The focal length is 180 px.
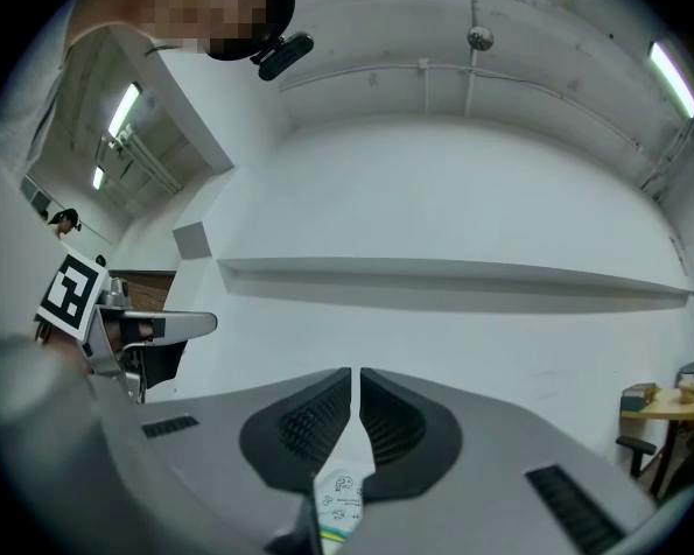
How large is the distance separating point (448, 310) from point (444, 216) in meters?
0.409

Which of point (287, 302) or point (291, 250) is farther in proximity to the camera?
point (287, 302)

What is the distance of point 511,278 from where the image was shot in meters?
0.618

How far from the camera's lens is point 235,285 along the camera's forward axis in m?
0.988

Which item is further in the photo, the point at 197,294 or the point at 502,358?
the point at 197,294

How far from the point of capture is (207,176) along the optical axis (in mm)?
1719

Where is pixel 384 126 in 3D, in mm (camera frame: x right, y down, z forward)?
(298, -1262, 1191)

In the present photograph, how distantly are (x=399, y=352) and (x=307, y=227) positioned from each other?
0.685 meters

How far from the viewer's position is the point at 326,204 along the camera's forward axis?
2.828 feet

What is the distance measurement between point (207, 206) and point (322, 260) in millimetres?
810

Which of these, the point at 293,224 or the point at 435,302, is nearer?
the point at 435,302

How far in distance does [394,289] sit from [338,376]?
702 mm

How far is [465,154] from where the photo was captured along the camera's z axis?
2.805 feet

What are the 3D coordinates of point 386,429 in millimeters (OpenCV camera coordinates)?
(20, 81, 75)

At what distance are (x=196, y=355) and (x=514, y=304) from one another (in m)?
1.591

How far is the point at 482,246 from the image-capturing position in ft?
1.925

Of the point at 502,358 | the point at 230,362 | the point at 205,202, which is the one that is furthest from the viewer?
the point at 205,202

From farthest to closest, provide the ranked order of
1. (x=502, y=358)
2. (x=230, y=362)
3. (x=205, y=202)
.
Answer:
(x=205, y=202) → (x=230, y=362) → (x=502, y=358)

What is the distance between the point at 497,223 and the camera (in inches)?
24.13

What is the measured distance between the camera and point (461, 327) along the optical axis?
0.632 meters

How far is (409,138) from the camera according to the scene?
1033mm

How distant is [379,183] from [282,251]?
1.964ft

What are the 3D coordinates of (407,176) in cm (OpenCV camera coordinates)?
(32.0, -54.2, 84.0)
